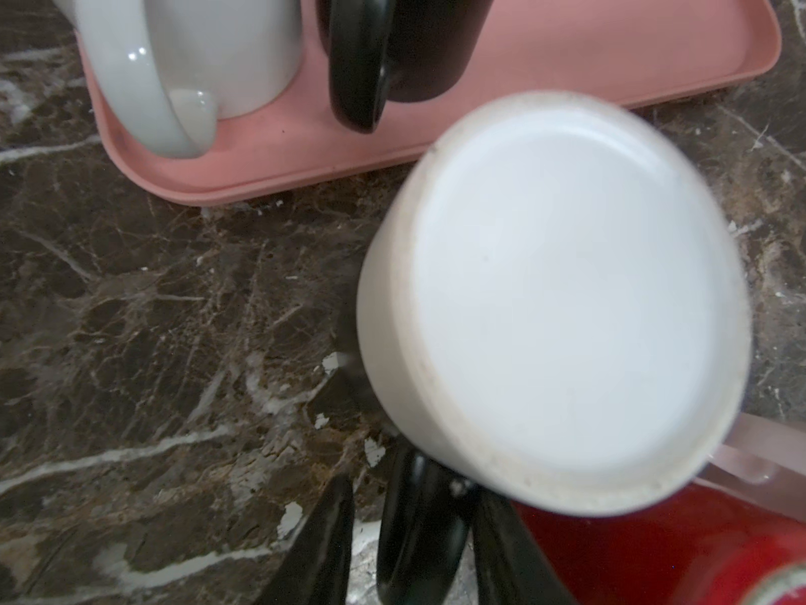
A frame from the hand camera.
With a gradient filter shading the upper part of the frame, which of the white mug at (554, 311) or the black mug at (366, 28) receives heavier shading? The black mug
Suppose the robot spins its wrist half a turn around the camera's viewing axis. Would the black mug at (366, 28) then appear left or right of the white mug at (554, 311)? Right
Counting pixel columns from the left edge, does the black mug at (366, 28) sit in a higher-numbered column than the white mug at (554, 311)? No
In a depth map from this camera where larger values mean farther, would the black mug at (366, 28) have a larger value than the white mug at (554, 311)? Yes
